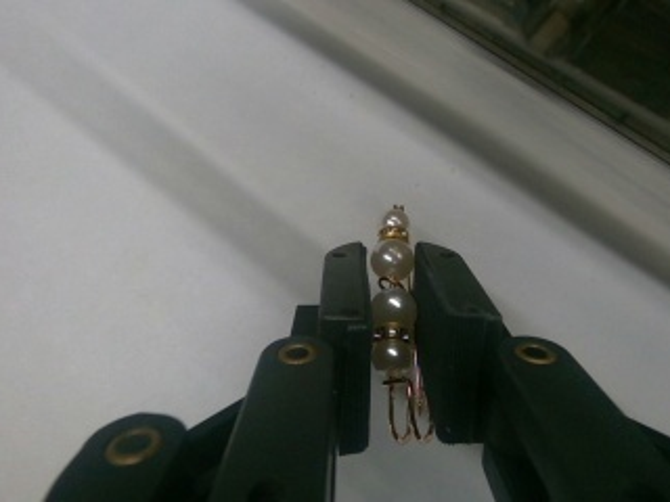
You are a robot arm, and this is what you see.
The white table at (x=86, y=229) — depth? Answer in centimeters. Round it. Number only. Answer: 13
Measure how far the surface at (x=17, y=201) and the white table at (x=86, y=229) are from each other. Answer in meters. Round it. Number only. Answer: 0.02
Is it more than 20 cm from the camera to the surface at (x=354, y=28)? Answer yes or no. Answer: no
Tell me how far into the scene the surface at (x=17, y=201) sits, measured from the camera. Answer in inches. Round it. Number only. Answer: 5
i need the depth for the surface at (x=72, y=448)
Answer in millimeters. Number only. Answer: 111
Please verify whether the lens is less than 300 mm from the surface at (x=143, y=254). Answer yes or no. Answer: yes
